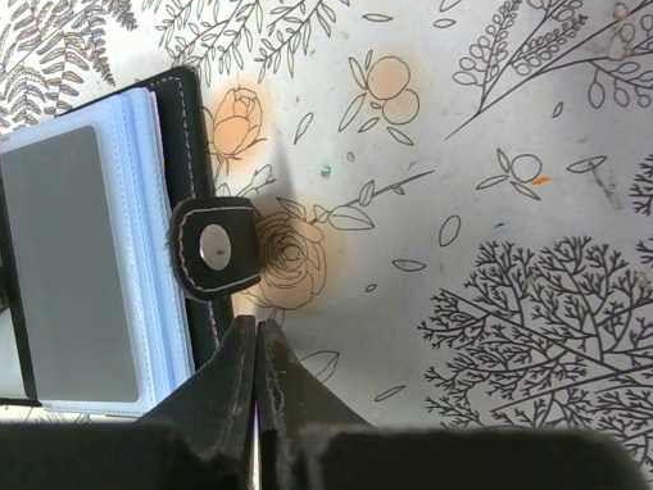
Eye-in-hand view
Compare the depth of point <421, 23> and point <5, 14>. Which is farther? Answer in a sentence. Point <5, 14> is the farther one.
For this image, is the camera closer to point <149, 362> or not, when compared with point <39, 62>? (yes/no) Yes
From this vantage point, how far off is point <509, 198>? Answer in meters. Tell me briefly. Approximately 0.121 meters.
